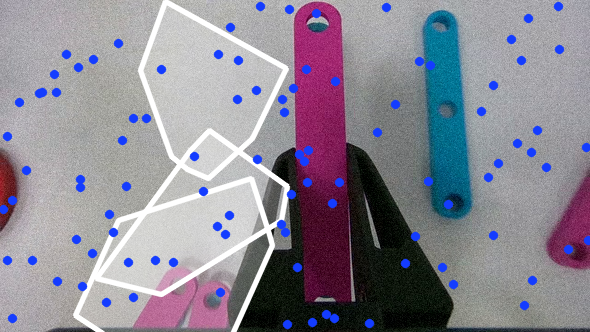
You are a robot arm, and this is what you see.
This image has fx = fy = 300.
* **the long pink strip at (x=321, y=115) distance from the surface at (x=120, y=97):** 5.7 in
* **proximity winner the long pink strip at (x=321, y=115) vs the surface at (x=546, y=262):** The long pink strip at (x=321, y=115)
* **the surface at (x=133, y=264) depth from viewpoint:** 6.8 in
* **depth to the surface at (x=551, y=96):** 6.5 in
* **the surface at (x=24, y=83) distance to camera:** 7.9 in
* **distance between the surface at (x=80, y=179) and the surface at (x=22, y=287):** 2.8 in
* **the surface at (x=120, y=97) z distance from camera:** 7.5 in
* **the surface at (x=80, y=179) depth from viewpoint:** 7.3 in
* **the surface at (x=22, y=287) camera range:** 7.0 in
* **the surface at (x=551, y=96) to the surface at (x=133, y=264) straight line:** 10.0 in
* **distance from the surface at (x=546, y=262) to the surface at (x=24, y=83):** 13.1 in
